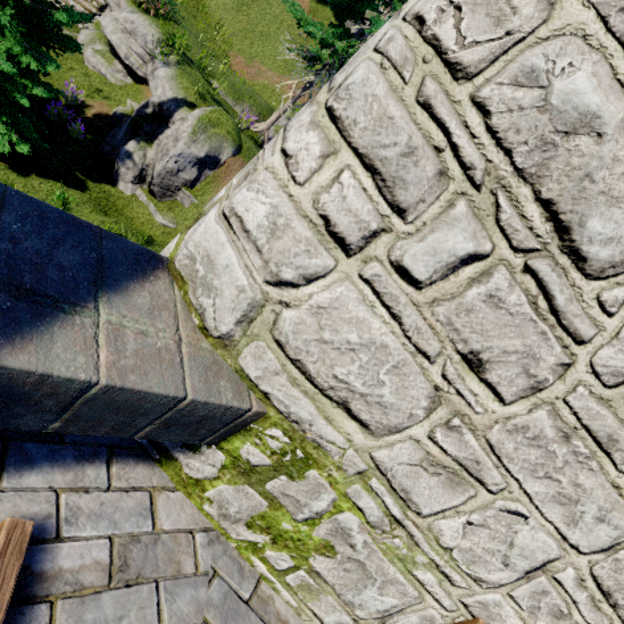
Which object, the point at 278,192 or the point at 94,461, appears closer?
the point at 278,192

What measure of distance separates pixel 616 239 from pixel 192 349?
2.00m

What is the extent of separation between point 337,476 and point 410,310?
115 centimetres

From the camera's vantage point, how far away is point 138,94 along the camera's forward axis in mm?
14465

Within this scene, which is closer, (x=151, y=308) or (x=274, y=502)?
(x=151, y=308)

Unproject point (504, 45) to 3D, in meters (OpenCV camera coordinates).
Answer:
(0.72, -1.00, 1.65)

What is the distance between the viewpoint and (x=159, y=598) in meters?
2.40

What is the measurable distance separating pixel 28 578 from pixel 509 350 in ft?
8.47

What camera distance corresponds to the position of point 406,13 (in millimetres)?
1991

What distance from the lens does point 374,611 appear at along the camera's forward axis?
2.87 metres

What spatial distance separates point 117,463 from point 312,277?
1.80 m

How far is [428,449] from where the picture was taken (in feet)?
7.58

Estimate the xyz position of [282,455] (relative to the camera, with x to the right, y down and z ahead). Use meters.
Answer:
(-0.18, 0.88, 2.57)

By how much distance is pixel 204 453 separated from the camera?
2729 mm

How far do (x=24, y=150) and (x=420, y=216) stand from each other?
11834 mm

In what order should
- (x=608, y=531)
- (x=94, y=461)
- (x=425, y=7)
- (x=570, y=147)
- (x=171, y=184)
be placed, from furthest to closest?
(x=171, y=184), (x=94, y=461), (x=608, y=531), (x=425, y=7), (x=570, y=147)

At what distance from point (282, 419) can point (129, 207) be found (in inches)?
467

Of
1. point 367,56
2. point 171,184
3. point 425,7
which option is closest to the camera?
point 425,7

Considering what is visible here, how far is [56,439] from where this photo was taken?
2.46m

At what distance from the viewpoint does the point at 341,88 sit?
2030 mm

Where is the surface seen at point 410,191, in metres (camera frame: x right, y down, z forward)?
(0.42, -0.52, 1.87)

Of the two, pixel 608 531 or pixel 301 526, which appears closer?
pixel 608 531

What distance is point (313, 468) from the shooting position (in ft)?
8.37
